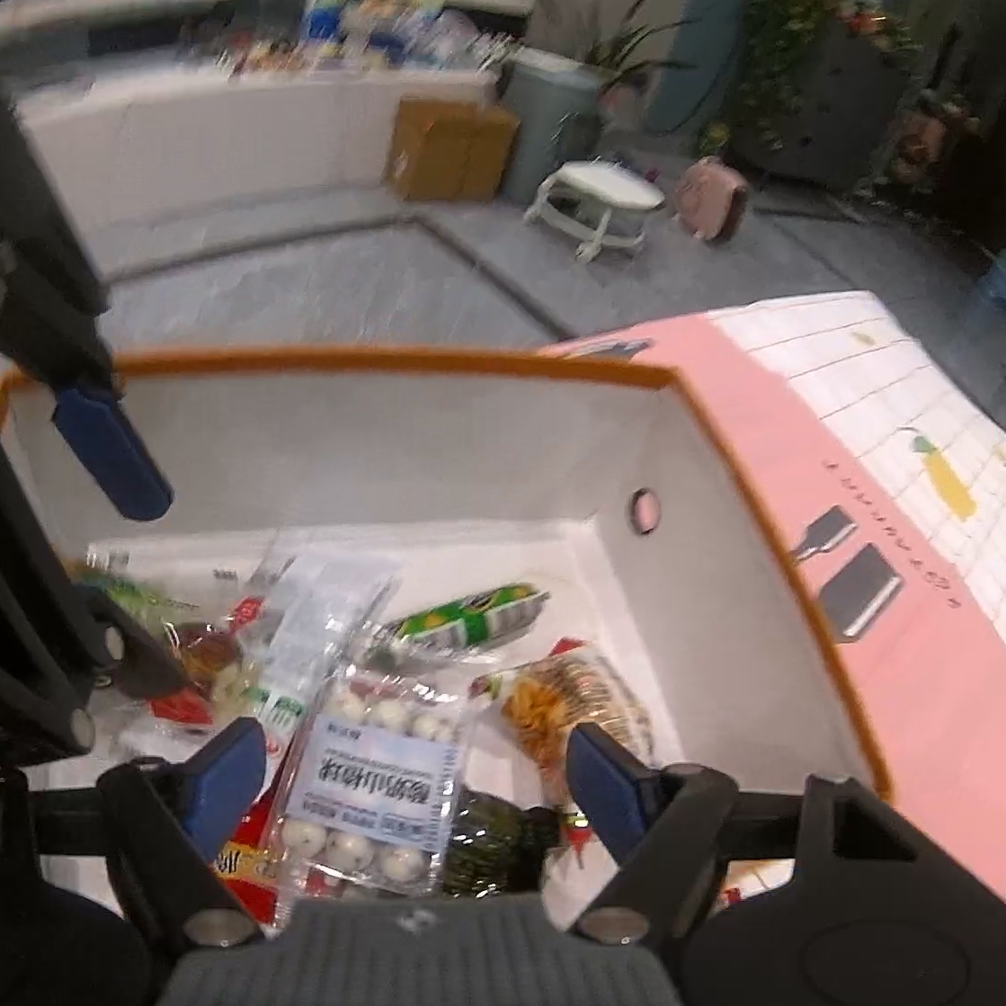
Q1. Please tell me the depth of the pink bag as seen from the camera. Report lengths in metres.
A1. 1.60 m

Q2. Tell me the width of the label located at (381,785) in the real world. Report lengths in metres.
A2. 0.05 m

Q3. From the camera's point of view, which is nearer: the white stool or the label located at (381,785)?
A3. the label

